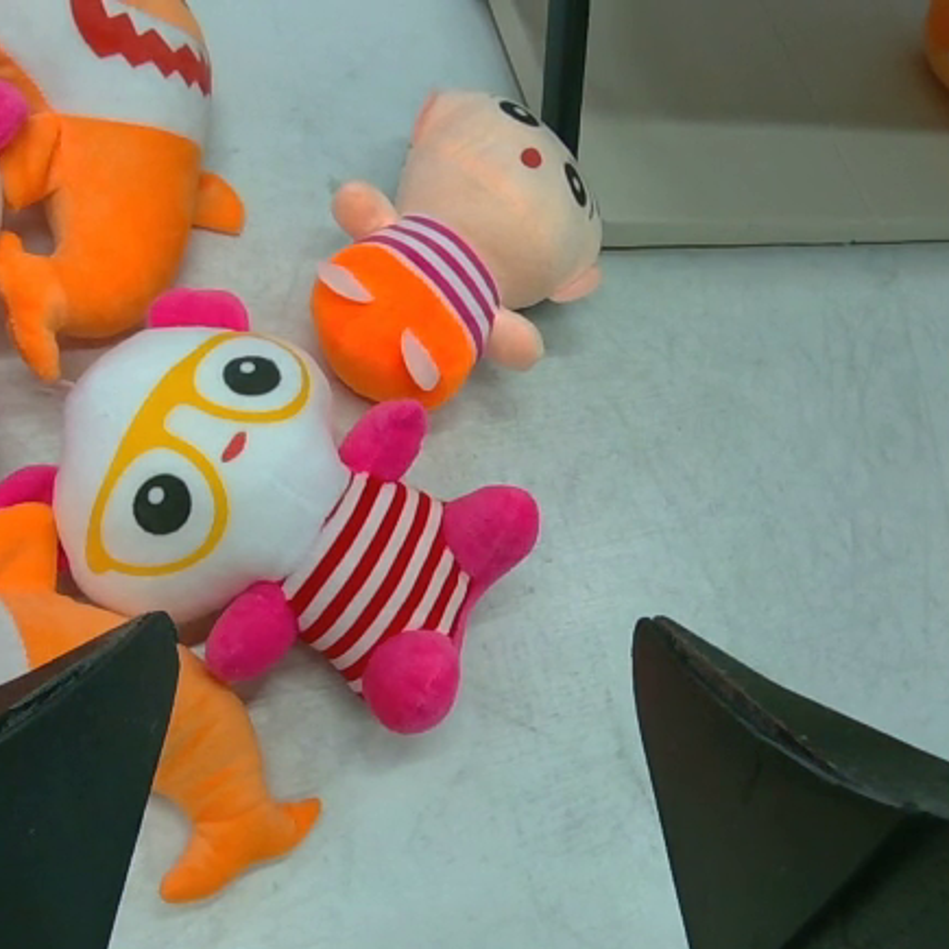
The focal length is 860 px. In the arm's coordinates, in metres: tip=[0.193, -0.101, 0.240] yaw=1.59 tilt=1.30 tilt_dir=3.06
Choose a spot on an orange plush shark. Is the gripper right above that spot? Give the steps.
Orange plush shark: at (114, 75)
Where the gripper would land: (250, 768)
Error right in the picture ≈ -0.090 m
Error up in the picture ≈ 0.276 m
Picture right, in the arm's axes = (cos(yaw), sin(yaw)) = (cos(1.59), sin(1.59)) = (-0.019, 1.000)
Picture up, in the arm's axes = (-sin(yaw), cos(yaw)) = (-1.000, -0.019)
Move = error right × picture right + error up × picture up = -0.090 × (-0.019, 1.000) + 0.276 × (-1.000, -0.019) = (-0.274, -0.095) m
Goal = tip + move = (0.193, -0.101) + (-0.274, -0.095) = (-0.081, -0.196) m
Distance to move = √((-0.274)² + (-0.095)²) = 0.290 m
Lined up (within 0.02 m)? 0.290 ≥ 0.02, so no
